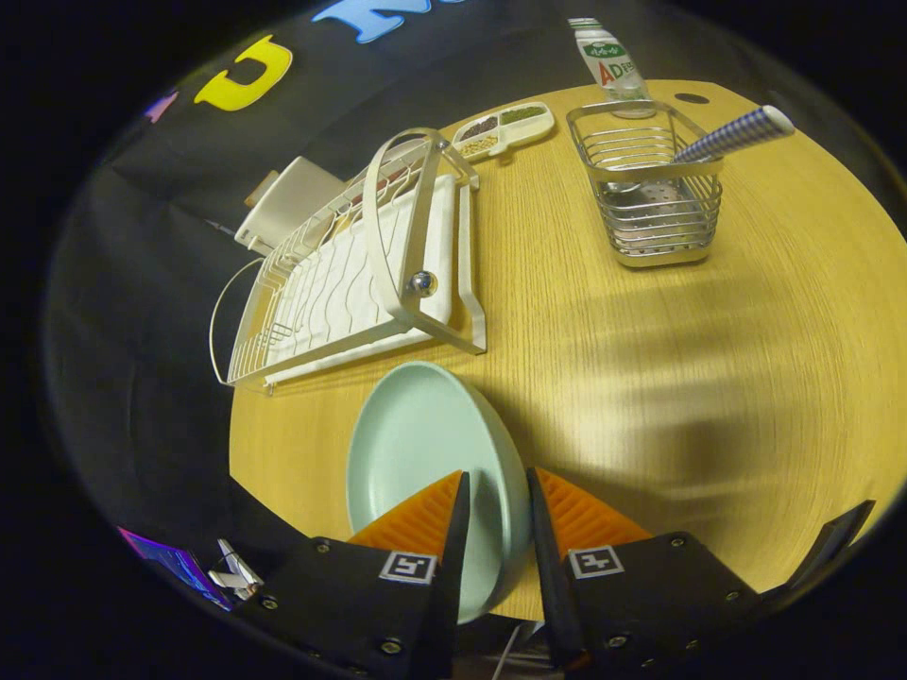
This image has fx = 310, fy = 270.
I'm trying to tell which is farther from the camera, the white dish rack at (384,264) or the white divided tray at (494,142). The white divided tray.
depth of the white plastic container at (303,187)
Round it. About 0.40 meters.
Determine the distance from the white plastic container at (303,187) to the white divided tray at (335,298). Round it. About 0.31 meters.
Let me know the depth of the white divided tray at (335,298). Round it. About 0.35 meters.
